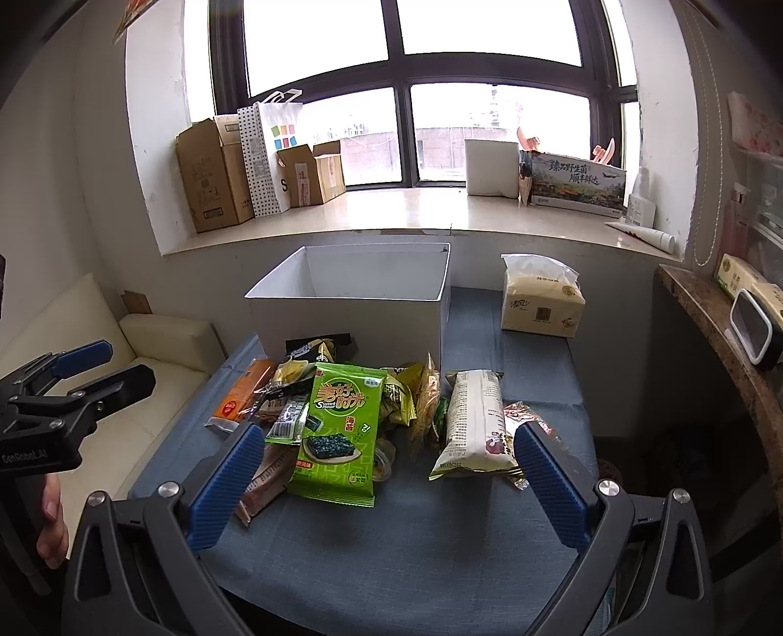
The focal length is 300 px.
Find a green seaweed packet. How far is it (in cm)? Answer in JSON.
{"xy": [335, 460], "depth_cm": 25.9}
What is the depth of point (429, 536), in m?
0.239
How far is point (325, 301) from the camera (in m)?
0.379
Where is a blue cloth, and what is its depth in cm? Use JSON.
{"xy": [469, 555], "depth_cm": 21.7}
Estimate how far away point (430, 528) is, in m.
0.246
